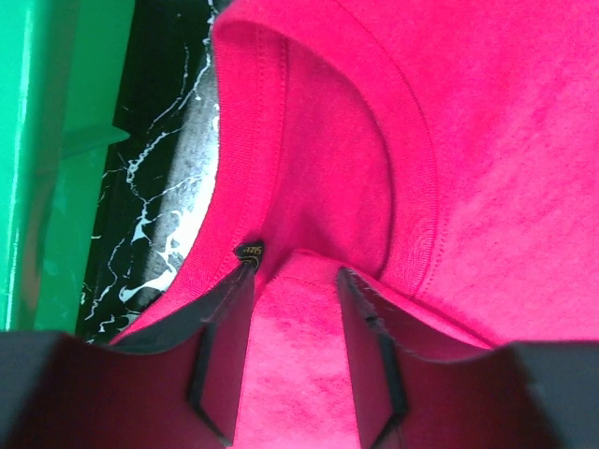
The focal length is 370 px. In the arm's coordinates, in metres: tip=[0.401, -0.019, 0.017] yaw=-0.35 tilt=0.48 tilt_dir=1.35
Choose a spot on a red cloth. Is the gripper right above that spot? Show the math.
Red cloth: at (408, 142)
Spot straight below the gripper: (296, 275)
Error right in the picture ≈ 0.039 m
Error up in the picture ≈ 0.055 m
Picture right, in the arm's axes = (cos(yaw), sin(yaw)) = (cos(-0.35), sin(-0.35)) = (0.939, -0.343)
Picture up, in the arm's axes = (-sin(yaw), cos(yaw)) = (0.343, 0.939)
Move = error right × picture right + error up × picture up = 0.039 × (0.939, -0.343) + 0.055 × (0.343, 0.939) = (0.055, 0.038) m
New position = tip + move = (0.401, -0.019) + (0.055, 0.038) = (0.456, 0.019) m
Distance to move = √(0.055² + 0.038²) = 0.067 m
Lined up (within 0.02 m)? 0.067 ≥ 0.02, so no
